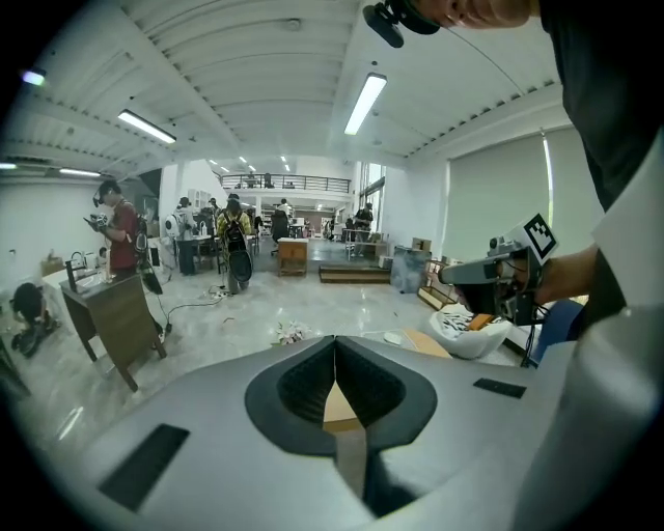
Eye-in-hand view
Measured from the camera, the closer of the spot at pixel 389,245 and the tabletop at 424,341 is the tabletop at 424,341.
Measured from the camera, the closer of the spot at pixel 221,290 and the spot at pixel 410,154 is the spot at pixel 221,290.
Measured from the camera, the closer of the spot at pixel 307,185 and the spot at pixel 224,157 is the spot at pixel 224,157.
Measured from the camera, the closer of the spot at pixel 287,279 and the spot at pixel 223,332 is the spot at pixel 223,332.
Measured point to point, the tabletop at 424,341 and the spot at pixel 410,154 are 12.9 feet apart.
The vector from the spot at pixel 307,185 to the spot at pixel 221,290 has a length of 13.8 feet.
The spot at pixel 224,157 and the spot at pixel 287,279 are 10.9 feet apart.
